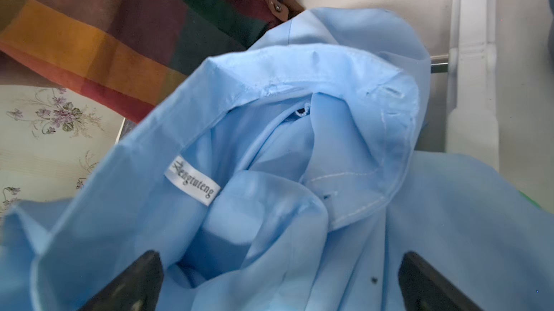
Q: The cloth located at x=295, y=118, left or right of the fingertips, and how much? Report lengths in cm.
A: 1.1 centimetres to the right
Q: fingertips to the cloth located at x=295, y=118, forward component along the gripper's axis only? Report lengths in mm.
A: 91 millimetres
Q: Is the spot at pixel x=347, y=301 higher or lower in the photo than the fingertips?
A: lower
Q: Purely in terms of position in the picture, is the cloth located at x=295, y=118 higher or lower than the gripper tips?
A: higher
